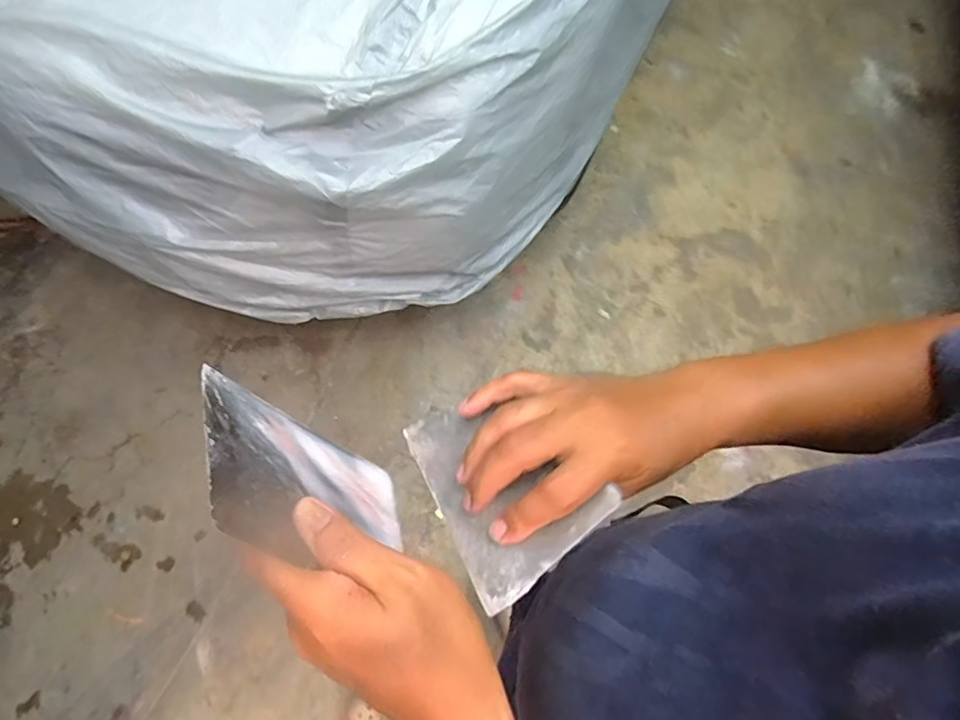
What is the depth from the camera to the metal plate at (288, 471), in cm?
29.6
